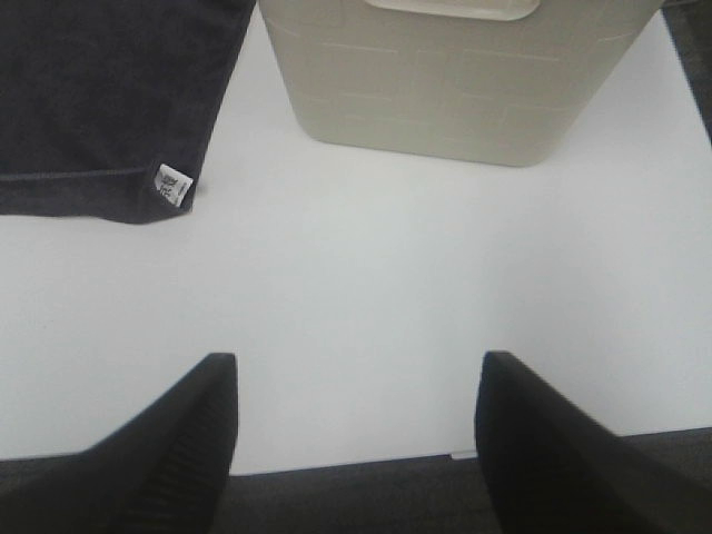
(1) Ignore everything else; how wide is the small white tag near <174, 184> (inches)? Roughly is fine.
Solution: Roughly 1 in
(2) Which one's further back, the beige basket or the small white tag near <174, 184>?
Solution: The small white tag
